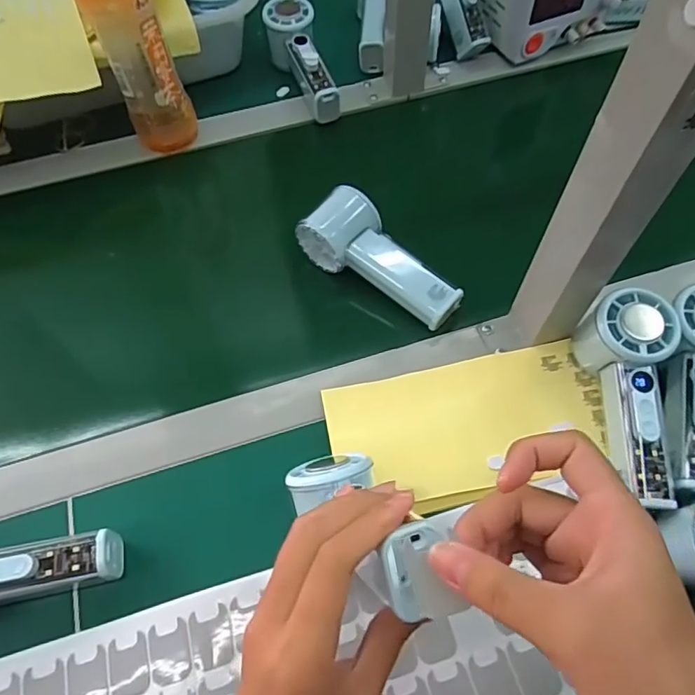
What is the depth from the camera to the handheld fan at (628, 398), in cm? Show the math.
Edges: (650, 291), (646, 508)
Physical size across the view ≈ 16.0 cm
Size in the image = √((650 - 646)² + (508 - 291)²) = 217 px
Focal length ≈ 520 px
Depth = focal length · physical size / size in the image = 520 · 16.0 / 217 = 38.3 cm
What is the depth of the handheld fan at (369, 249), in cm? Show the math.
Edges: (318, 207), (440, 326)
Physical size across the view ≈ 15.0 cm
Size in the image = √((440 - 318)² + (326 - 207)²) = 170 px
Depth = focal length · physical size / size in the image = 520 · 15.0 / 170 = 45.9 cm
